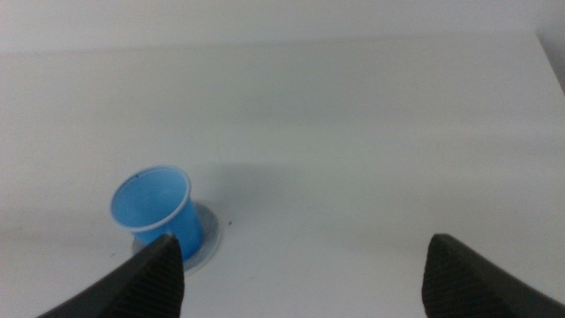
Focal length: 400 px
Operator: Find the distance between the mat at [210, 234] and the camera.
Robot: 397 millimeters
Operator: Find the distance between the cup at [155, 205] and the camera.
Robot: 377 millimeters
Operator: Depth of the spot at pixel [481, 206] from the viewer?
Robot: 376 millimeters
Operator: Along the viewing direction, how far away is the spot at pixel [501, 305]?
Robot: 80 millimeters
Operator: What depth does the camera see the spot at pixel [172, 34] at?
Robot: 652 millimeters
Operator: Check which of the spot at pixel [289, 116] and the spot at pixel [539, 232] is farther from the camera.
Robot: The spot at pixel [289, 116]
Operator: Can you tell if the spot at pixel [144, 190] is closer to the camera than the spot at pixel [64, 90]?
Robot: Yes
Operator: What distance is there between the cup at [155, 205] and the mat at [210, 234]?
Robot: 61 millimeters
